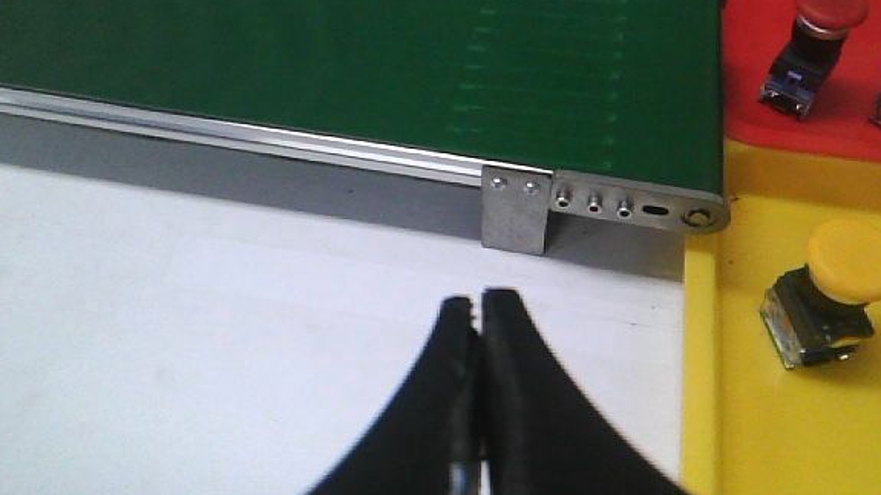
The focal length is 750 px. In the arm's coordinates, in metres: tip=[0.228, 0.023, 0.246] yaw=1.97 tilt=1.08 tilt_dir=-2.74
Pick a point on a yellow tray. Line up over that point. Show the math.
Yellow tray: pixel (753, 439)
Where the gripper would land: below the image
Offset right in the image ≈ 0.111 m
Offset up in the image ≈ 0.071 m
Image right, in the arm's axes = (cos(yaw), sin(yaw)) = (cos(1.97), sin(1.97)) = (-0.389, 0.921)
Image up, in the arm's axes = (-sin(yaw), cos(yaw)) = (-0.921, -0.389)
Move = offset right × image right + offset up × image up = 0.111 × (-0.389, 0.921) + 0.071 × (-0.921, -0.389) = (-0.109, 0.075) m
Target = tip + move = (0.228, 0.023) + (-0.109, 0.075) = (0.119, 0.098) m
Length of the move = √((-0.109)² + 0.075²) = 0.132 m
Already lined up (within 0.02 m)? 0.132 ≥ 0.02, so no
